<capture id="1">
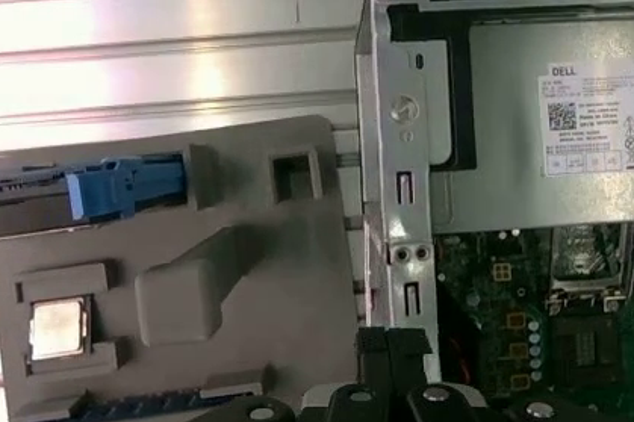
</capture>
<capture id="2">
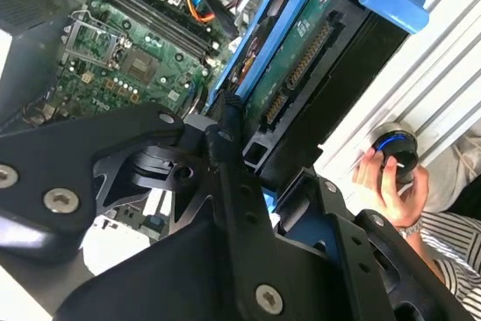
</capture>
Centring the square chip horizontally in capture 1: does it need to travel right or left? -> Left.
